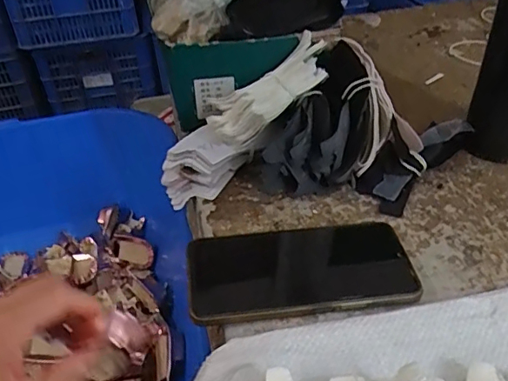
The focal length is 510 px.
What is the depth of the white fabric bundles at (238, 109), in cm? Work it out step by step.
Opposite edges: (325, 41), (171, 204)
Actual span: about 20.7 cm
Span in the image = sqrt((325 - 171)^2 + (204 - 41)^2) = 224 px
Depth = focal length * actual span / span in the image = 510 * 20.7 / 224 = 47.1 cm
